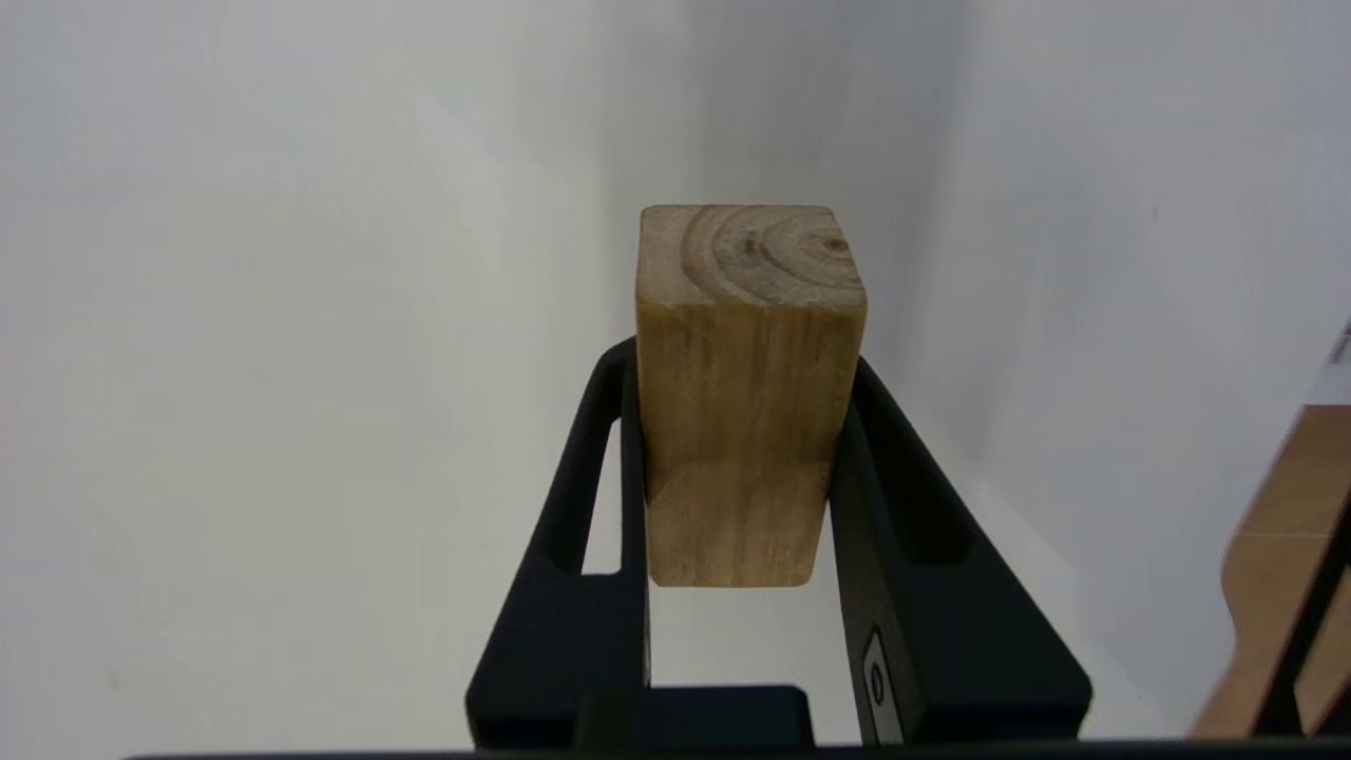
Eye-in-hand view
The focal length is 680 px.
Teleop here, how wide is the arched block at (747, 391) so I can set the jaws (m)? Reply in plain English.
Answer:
Side to side, the width of the arched block at (747, 391) is about 0.029 metres.
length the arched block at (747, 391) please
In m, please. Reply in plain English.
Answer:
Based on the photo, the length of the arched block at (747, 391) is estimated at 0.064 metres.
